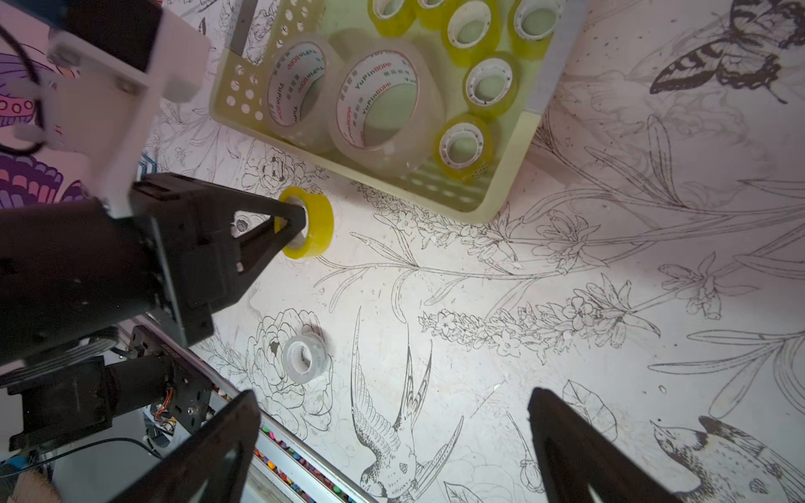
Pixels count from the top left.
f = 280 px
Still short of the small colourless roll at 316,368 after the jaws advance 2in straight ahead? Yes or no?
Yes

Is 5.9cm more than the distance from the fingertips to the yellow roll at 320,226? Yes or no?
No

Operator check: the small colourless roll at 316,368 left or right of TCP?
Left

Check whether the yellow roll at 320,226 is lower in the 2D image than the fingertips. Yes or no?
No

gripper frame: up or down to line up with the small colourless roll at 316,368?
Down

